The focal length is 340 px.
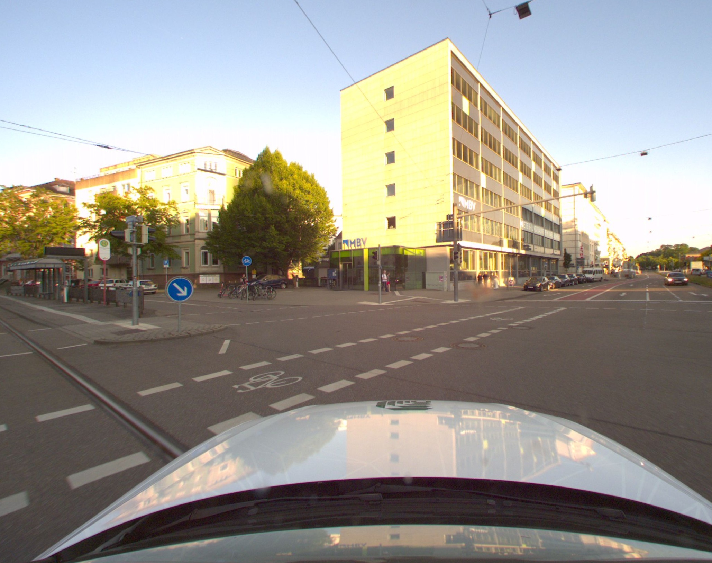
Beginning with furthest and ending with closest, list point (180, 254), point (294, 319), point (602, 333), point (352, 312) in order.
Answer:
1. point (180, 254)
2. point (352, 312)
3. point (294, 319)
4. point (602, 333)

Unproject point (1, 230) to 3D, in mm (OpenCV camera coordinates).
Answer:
(-43306, -6362, 47633)

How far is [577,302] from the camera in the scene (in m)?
17.1

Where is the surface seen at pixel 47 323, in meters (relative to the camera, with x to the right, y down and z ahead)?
(-10.83, 1.44, 13.57)

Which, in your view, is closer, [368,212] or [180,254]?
[368,212]

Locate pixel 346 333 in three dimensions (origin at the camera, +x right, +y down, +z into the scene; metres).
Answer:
(-0.20, 1.34, 9.01)

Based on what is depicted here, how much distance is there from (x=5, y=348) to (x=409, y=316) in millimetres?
10860

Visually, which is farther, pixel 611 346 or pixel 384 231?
pixel 384 231

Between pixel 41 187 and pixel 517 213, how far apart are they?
250 ft

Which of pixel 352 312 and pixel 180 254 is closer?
pixel 352 312

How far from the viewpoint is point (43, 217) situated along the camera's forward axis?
165ft

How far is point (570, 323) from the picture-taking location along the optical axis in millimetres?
9471

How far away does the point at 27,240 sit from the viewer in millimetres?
55457

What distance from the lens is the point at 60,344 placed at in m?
9.33

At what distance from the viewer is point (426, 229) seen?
31049mm

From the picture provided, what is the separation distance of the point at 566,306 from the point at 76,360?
1720cm

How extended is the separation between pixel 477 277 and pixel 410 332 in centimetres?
2858

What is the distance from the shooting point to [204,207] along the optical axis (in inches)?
1598

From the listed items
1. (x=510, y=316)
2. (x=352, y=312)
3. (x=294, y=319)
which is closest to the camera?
(x=510, y=316)

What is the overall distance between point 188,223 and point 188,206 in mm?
2044

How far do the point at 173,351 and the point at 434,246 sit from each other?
26.2 m

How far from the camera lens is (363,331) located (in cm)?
935

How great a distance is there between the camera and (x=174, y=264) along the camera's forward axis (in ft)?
144
